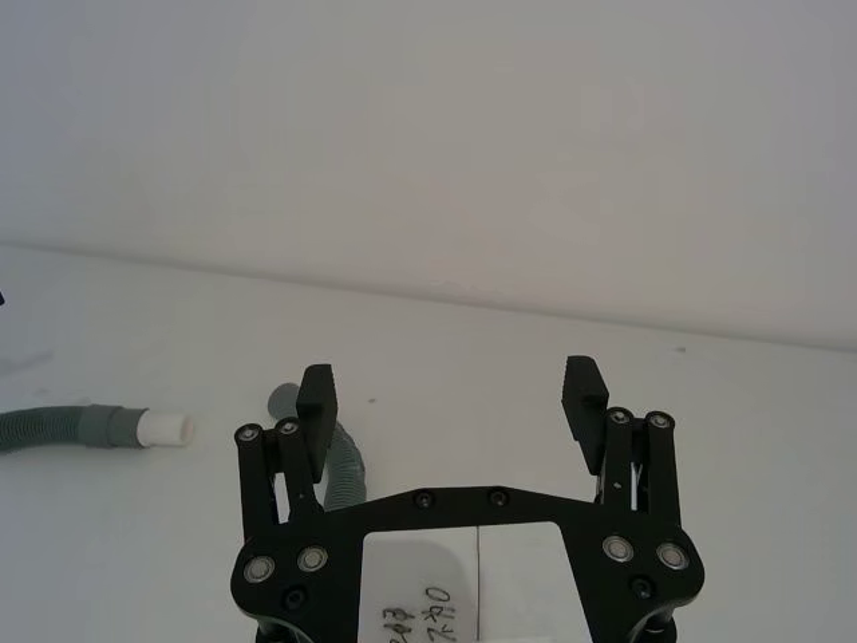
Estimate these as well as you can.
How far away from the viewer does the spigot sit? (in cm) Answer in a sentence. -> The depth of the spigot is 33.9 centimeters.
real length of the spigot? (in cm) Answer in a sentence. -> The estimated length of the spigot is 3.5 centimeters.
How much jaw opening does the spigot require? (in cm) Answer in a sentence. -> A grasp on the spigot requires a jaw opening of about 2.3 centimeters.
